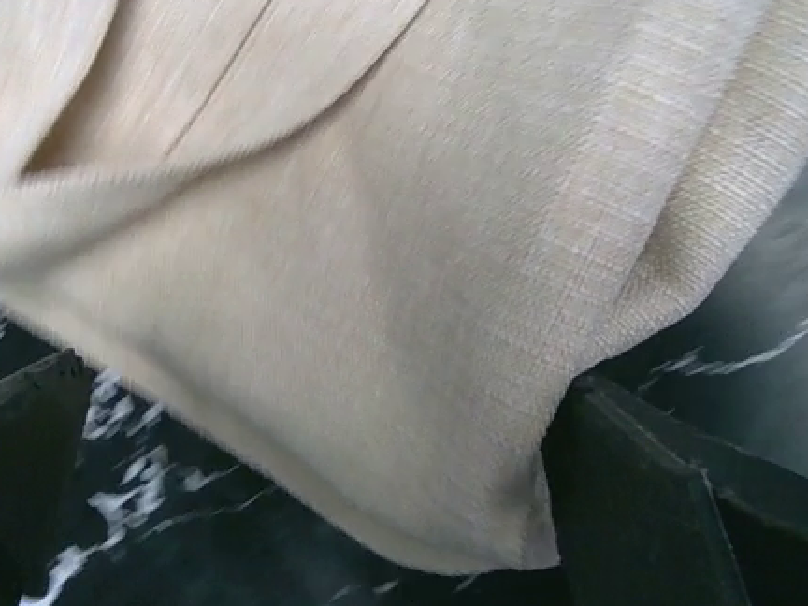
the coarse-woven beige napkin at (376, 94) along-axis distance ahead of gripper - 44 millimetres
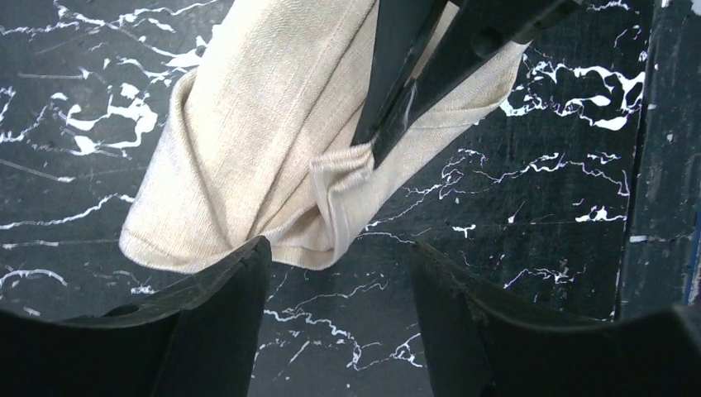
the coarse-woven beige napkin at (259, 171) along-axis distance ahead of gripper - 43 millimetres
